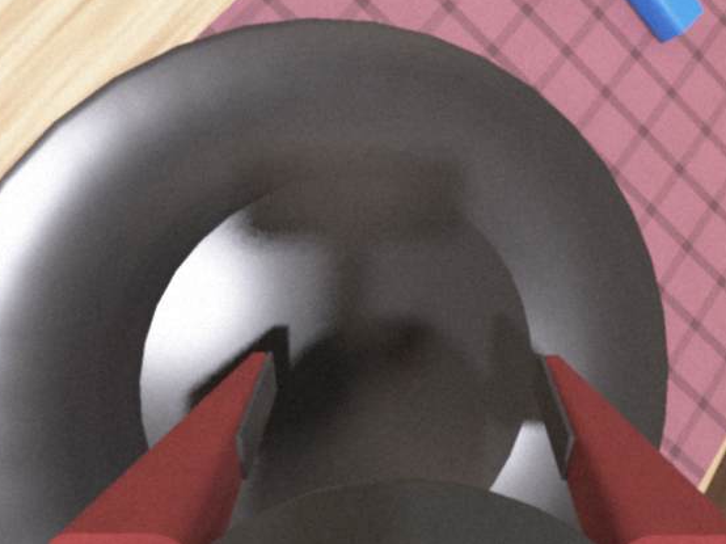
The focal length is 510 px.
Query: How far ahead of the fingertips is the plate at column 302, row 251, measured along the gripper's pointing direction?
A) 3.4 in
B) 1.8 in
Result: B
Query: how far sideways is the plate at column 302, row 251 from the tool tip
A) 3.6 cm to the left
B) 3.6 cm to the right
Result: A
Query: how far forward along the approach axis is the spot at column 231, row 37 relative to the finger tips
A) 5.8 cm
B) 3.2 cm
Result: A
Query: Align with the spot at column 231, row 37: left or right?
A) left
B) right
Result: A
